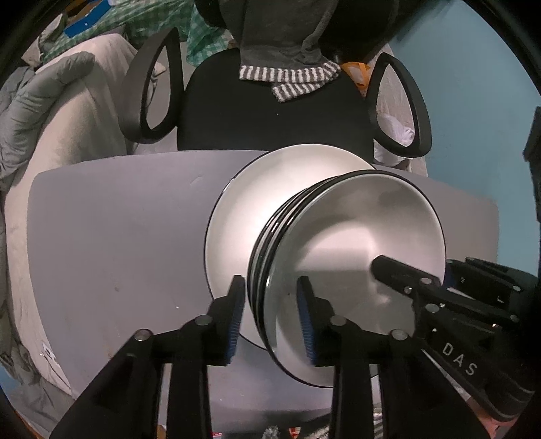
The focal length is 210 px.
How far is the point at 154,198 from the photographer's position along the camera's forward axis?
17.5cm

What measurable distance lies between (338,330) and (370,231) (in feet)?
0.262

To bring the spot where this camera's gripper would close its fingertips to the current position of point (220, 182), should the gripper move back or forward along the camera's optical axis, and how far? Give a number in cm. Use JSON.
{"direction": "forward", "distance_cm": 5.4}

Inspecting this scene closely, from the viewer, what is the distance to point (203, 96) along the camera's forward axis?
0.387 m

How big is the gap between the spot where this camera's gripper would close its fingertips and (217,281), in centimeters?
3.8

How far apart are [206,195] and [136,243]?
85 mm

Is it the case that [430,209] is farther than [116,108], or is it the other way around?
[116,108]

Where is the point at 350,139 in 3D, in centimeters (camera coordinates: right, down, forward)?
(20.2, -21.6, 44.4)

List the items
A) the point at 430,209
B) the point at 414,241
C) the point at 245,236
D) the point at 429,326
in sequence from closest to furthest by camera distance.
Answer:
the point at 429,326, the point at 430,209, the point at 414,241, the point at 245,236

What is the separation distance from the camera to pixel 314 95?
0.426 metres

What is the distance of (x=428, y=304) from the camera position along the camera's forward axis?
0.069 metres

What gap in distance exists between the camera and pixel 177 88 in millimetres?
370

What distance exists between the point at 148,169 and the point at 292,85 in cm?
40.6

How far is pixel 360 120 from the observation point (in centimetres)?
44.3

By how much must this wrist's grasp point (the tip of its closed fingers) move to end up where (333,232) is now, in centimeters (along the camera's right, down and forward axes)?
(4.4, -3.2, 0.1)

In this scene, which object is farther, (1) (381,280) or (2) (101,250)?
(2) (101,250)

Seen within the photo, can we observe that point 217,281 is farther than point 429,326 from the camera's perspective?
Yes

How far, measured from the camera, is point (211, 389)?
0.187 m

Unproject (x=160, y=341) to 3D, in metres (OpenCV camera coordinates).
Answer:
(-0.044, 0.047, 0.068)

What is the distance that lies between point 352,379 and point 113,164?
248 millimetres

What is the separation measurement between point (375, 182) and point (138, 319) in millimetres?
238

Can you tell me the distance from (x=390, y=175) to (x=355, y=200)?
0.033 metres

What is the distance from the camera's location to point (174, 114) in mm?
376

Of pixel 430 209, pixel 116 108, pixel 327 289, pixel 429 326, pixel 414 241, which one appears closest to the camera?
pixel 429 326

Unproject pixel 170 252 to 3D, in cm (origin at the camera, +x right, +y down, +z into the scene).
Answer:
(-9.0, 2.3, 17.9)

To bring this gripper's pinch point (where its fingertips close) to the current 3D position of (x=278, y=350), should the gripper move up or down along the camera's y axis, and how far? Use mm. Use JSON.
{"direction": "down", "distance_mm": 23}

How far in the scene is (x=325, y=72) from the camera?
1.304 ft
